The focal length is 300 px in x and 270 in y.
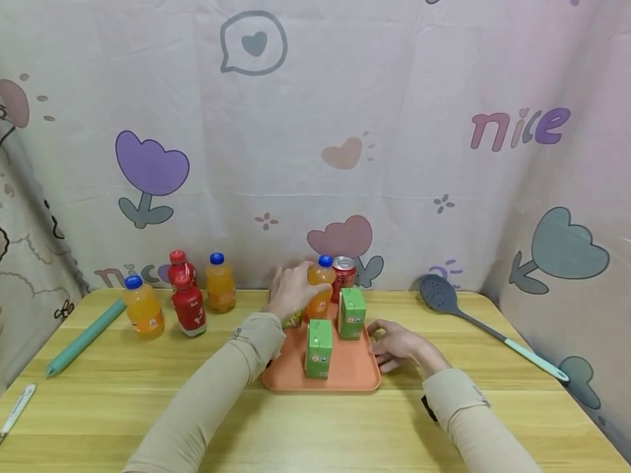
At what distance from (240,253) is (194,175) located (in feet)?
0.737

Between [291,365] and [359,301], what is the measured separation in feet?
0.623

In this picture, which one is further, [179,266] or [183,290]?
[179,266]

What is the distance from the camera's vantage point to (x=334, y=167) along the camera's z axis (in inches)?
23.98

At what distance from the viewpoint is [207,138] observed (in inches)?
21.05

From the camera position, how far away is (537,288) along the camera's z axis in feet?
2.186

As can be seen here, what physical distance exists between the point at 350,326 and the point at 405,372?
0.436 ft

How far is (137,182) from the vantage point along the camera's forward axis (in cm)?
57.5

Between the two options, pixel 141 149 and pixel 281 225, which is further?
pixel 281 225

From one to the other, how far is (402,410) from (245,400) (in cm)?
26.5

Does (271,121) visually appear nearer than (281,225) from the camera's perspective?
Yes

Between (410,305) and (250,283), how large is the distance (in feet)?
1.307

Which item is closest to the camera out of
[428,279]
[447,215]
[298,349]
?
[298,349]

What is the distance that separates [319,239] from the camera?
2.324 feet

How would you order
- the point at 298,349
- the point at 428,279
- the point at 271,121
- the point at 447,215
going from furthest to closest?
the point at 428,279 > the point at 447,215 > the point at 298,349 > the point at 271,121

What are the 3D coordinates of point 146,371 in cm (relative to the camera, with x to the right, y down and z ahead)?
(-31.7, 28.3, 54.6)

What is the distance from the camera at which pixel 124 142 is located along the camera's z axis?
1.748 ft

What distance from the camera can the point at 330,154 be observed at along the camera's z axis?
1.942 feet

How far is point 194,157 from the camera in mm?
554

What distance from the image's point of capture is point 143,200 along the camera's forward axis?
0.598m

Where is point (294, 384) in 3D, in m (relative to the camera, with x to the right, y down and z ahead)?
(-0.038, 0.297, 0.550)

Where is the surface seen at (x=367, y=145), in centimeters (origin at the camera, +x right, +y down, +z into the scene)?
(9.9, -19.3, 59.5)

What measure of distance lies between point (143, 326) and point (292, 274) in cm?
32.0
